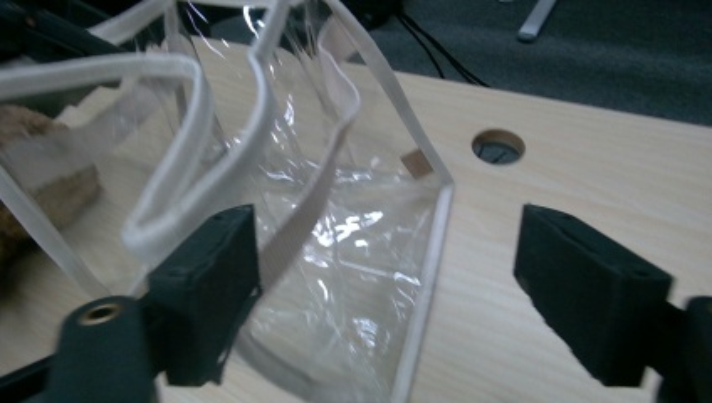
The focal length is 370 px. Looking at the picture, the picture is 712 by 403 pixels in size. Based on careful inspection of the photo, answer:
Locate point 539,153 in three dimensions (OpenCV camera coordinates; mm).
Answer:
(174, -45, 344)

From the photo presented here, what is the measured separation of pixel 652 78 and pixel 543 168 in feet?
4.51

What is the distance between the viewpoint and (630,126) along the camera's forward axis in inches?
13.70

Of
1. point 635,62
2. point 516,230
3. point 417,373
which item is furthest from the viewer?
point 635,62

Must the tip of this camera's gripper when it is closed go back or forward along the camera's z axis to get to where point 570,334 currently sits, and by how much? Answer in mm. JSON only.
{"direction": "back", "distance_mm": 35}

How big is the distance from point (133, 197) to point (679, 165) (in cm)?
52.1

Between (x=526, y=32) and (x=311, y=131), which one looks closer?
(x=311, y=131)

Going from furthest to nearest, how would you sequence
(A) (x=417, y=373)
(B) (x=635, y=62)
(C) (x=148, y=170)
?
(B) (x=635, y=62) → (C) (x=148, y=170) → (A) (x=417, y=373)

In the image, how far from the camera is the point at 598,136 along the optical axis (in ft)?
1.14

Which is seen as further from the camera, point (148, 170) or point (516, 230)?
point (148, 170)

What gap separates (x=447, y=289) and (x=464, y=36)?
1.60 meters

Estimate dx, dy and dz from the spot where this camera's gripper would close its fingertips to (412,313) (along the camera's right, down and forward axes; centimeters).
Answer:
(3.3, 7.6, 15.8)

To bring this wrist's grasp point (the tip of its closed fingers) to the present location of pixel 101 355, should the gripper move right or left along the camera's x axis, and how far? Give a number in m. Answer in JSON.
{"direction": "left", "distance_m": 0.044}

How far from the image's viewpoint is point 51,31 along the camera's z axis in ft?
0.59

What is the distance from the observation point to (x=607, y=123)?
355 mm

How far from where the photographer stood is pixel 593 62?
1.39 meters

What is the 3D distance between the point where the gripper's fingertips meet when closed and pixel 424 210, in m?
0.22

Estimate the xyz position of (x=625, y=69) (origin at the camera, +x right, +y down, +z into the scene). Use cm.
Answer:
(99.8, -48.6, 133.7)

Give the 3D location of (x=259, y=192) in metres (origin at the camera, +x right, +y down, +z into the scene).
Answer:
(-0.095, -0.009, 0.361)

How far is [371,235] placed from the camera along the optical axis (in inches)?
12.37

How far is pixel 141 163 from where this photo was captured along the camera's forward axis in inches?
16.26

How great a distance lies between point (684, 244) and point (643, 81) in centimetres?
136.2

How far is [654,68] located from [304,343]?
1.66 metres

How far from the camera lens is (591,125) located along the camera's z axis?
0.36 metres

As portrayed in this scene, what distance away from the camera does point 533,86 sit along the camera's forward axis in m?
1.35

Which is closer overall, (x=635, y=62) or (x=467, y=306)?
(x=467, y=306)

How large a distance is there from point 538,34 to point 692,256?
1.56 metres
